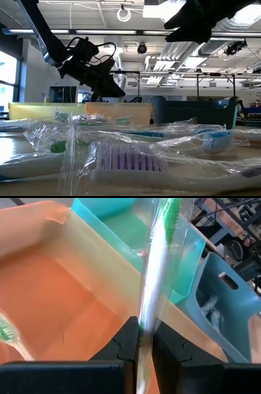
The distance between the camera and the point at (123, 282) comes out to 203mm.
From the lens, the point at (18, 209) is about 150mm away.
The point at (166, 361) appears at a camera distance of 70mm.
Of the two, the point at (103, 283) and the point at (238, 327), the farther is the point at (238, 327).
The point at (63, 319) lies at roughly 180mm from the camera.
